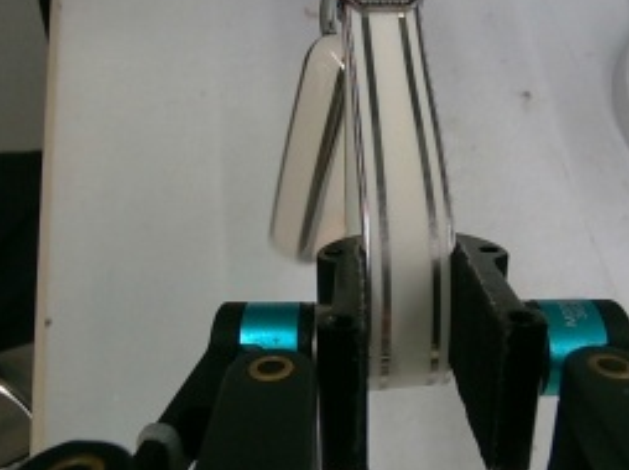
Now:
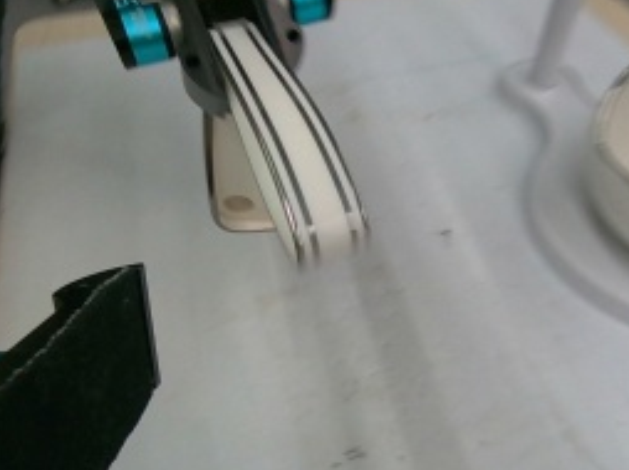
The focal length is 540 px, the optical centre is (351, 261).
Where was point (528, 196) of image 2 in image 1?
[620, 68]
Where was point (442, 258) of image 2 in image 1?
[518, 121]
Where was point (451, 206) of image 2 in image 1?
[536, 67]
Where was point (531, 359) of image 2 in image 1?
[594, 235]
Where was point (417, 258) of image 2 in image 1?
[493, 117]
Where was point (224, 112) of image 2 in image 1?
moved
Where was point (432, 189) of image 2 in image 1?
[517, 45]
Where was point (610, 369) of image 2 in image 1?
out of view
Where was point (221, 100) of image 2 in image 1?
moved
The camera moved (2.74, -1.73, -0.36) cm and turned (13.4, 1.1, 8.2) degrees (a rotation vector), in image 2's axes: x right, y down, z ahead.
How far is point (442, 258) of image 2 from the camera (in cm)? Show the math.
Same point in image 1: (518, 121)
Lens distortion: small
Corrected for the turn = (518, 121) rotated by (-13.4, -1.1, -8.2) degrees = (489, 230)
Parallax in x = 489 − 442 = 47 px
Pixels from centre = 489 − 351 = 138 px
Depth = (focal length × move right − pixels from centre × move ahead) / parallax = (540 × 2.74 − 138 × (-0.36)) / 47 = (1479.6 − (-49.68)) / 47 = 1529.28 / 47 = 32.5 cm
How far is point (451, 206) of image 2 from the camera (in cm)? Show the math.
Same point in image 1: (536, 67)
Lens distortion: small
Corrected for the turn = (536, 67) rotated by (-13.4, -1.1, -8.2) degrees = (495, 179)
Parallax in x = 495 − 451 = 44 px
Pixels from centre = 495 − 351 = 144 px
Depth = (focal length × move right − pixels from centre × move ahead) / parallax = (540 × 2.74 − 144 × (-0.36)) / 44 = (1479.6 − (-51.84)) / 44 = 1531.44 / 44 = 34.8 cm
